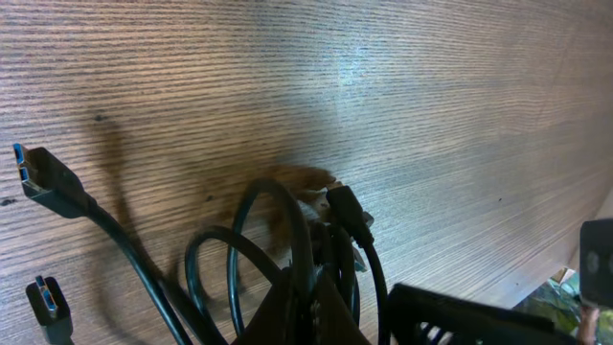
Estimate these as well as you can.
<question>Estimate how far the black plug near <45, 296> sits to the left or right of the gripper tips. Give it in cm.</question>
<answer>10.4 to the left</answer>
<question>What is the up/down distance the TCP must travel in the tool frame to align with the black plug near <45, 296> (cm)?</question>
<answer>2.7 down</answer>
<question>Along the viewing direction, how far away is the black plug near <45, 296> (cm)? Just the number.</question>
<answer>12.4</answer>
